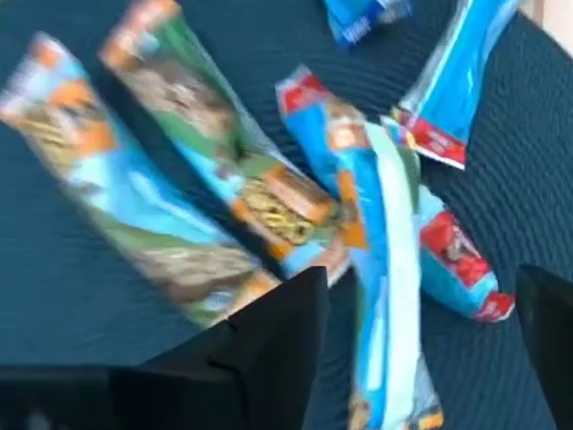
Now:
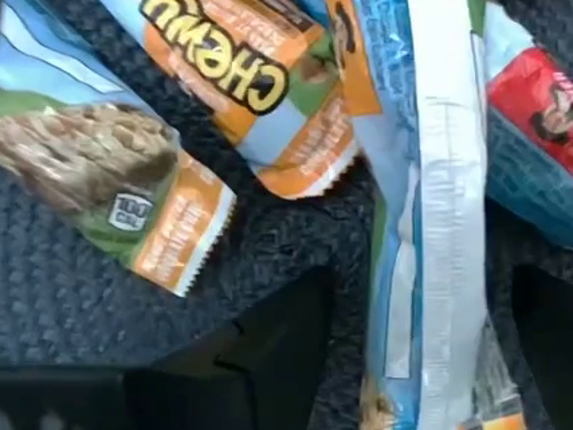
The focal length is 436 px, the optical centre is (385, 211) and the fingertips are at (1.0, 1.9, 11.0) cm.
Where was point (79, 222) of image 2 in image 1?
[189, 307]
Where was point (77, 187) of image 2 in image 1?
[195, 288]
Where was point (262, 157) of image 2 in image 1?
[294, 268]
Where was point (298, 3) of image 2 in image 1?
[319, 183]
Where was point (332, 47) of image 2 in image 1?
[339, 212]
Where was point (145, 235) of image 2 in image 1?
[225, 314]
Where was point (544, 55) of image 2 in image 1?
[449, 215]
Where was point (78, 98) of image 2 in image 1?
[197, 238]
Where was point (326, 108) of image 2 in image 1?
[333, 242]
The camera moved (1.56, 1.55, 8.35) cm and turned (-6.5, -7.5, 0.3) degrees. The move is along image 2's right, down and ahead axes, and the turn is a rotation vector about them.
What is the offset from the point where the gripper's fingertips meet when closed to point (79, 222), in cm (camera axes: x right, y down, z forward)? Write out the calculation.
In image 1: (189, 307)
Lens distortion: small
Without the rotation = (189, 307) rotated by (6.5, 7.5, -0.3) degrees = (257, 254)
Parallax in x = 257 - 79 = 178 px
Pixels from centre = 257 - 385 = -128 px
Depth = (focal length * move right - pixels from centre * move ahead) / parallax = (436 * 1.56 - (-128) * 8.35) / 178 = (680.16 - (-1068.8)) / 178 = 1748.96 / 178 = 9.8 cm
Right of the camera = (x - centre x) * depth / focal length = (79 - 385) * 9.8 / 436 = -6.9 cm
Down from the camera = (y - centre y) * depth / focal length = (222 - 211) * 9.8 / 436 = 0.2 cm
Offset = (right, down, depth) - fingertips = (-6.9, 0.2, 9.8) - (1.0, 1.9, 11.0) = (-7.9, -1.7, -1.2) cm
Between the fingers? no
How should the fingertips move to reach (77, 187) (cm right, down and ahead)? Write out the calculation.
In image 1: (195, 288)
Lens distortion: small
Without the rotation = (195, 288) rotated by (6.5, 7.5, -0.3) degrees = (262, 236)
Parallax in x = 262 - 77 = 185 px
Pixels from centre = 262 - 385 = -123 px
Depth = (focal length * move right - pixels from centre * move ahead) / parallax = (436 * 1.56 - (-123) * 8.35) / 185 = (680.16 - (-1027.05)) / 185 = 1707.21 / 185 = 9.2 cm
Right of the camera = (x - centre x) * depth / focal length = (77 - 385) * 9.2 / 436 = -6.5 cm
Down from the camera = (y - centre y) * depth / focal length = (187 - 211) * 9.2 / 436 = -0.5 cm
Offset = (right, down, depth) - fingertips = (-6.5, -0.5, 9.2) - (1.0, 1.9, 11.0) = (-7.5, -2.4, -1.8) cm
Between the fingers? no
